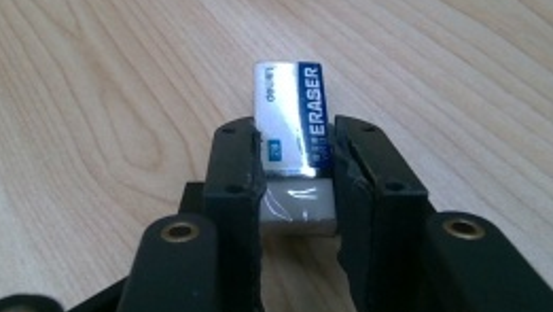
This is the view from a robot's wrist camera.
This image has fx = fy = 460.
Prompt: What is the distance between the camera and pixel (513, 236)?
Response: ~11.0 cm

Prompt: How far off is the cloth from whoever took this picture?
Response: Not in the image

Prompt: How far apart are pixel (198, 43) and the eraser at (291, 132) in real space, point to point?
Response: ~6.1 cm

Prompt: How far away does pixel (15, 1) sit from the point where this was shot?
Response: ~14.5 cm

